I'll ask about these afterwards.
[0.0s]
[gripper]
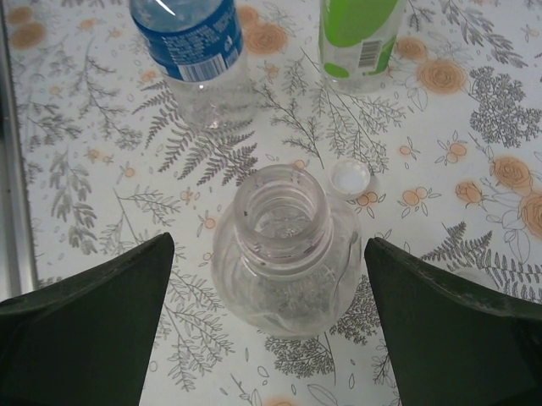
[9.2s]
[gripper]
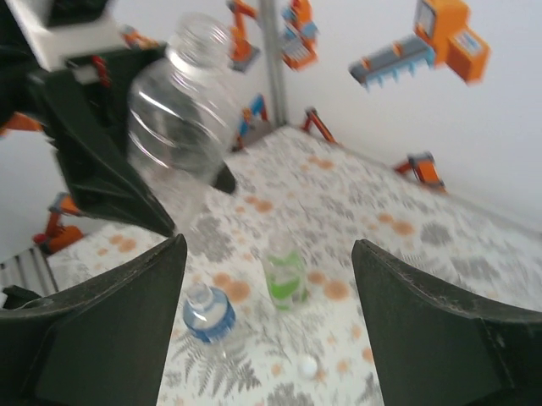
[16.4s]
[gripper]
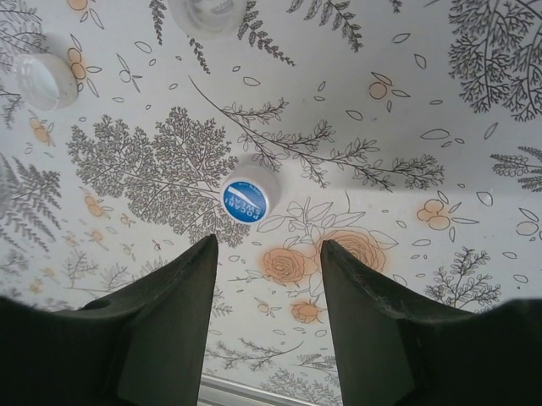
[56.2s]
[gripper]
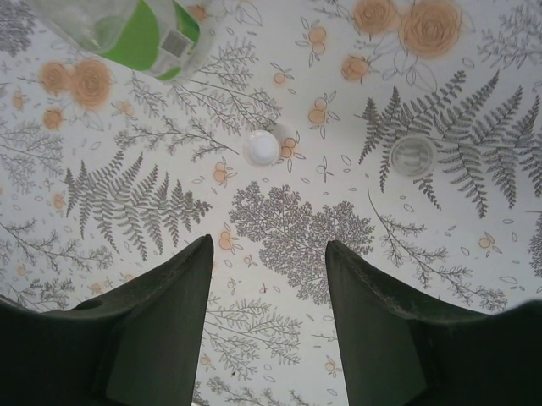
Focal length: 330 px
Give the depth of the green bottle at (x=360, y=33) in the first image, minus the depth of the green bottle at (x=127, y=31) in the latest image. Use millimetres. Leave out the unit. 47
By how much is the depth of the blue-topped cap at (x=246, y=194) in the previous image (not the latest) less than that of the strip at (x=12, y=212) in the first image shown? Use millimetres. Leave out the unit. 109
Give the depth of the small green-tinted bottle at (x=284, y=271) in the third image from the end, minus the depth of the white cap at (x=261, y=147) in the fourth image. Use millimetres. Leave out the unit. 207
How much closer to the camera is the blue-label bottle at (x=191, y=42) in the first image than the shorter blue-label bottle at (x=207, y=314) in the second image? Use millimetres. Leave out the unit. 224
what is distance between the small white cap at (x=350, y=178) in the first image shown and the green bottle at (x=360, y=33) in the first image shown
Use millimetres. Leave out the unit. 106
